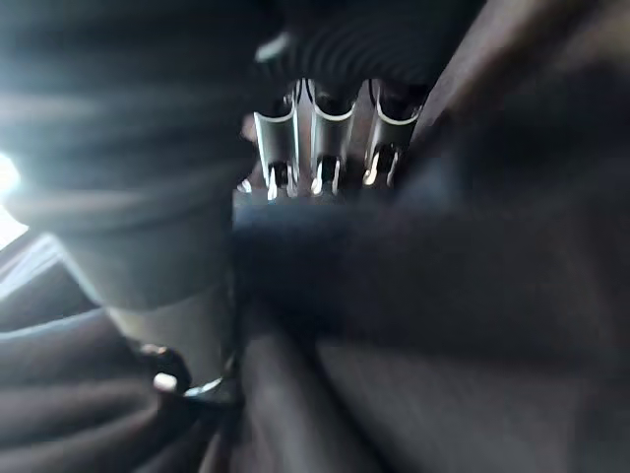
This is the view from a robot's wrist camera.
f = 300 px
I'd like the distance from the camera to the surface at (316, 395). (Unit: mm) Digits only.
80
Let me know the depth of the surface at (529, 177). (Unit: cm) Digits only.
9.8
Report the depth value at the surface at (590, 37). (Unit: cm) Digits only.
8.6
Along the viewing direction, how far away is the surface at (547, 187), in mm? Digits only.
94
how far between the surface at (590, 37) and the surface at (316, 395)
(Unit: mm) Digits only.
132
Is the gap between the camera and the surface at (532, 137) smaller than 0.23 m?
yes
